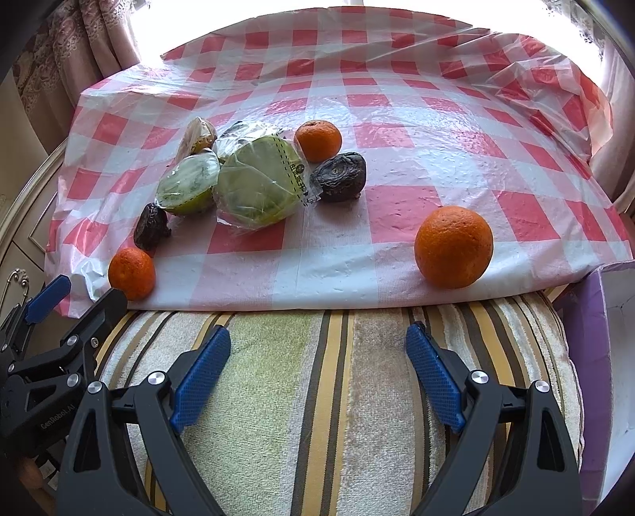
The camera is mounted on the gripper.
Question: Do you think the spot at pixel column 475, row 316 or the striped towel near column 302, row 397 is closer to the camera?
Answer: the striped towel near column 302, row 397

Question: What's the distance to the spot at pixel column 447, row 387 from the camera position, in mm?
Answer: approx. 67 millimeters

Question: Report the depth value at the spot at pixel column 146, row 248. [mm]
Answer: approx. 160 millimeters

Question: How far is it from the spot at pixel column 254, row 137 over to the spot at pixel column 449, row 213, in mm?
Answer: approx. 168 millimeters

